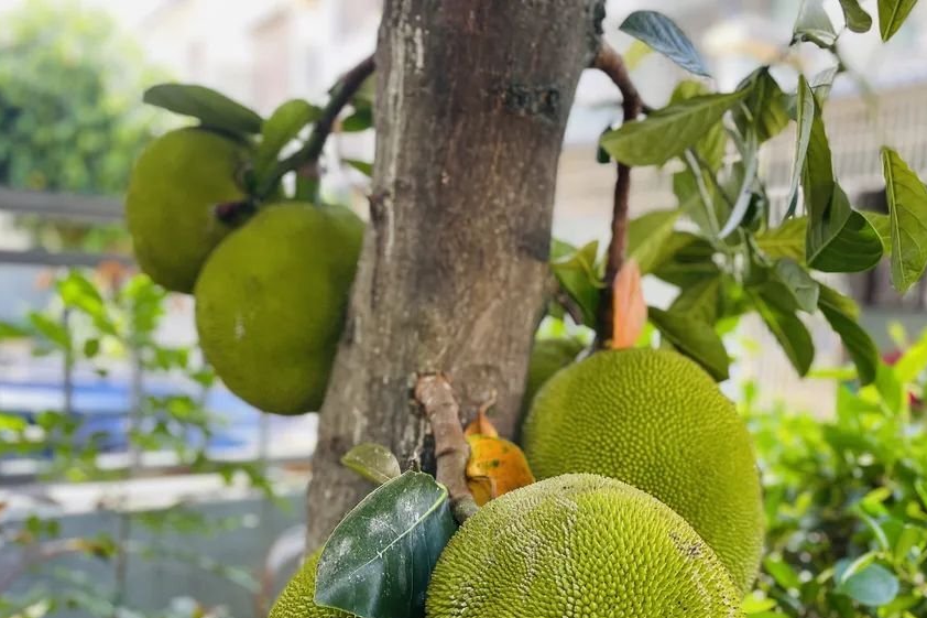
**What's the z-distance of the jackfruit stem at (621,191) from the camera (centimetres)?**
128.6 centimetres

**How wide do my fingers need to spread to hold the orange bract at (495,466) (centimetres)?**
5.1 centimetres

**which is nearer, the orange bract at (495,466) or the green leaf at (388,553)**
The green leaf

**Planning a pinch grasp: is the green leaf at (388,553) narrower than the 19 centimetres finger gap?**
Yes

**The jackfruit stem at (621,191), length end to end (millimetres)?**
278 millimetres

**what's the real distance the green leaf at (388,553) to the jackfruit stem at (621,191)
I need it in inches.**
19.9 inches

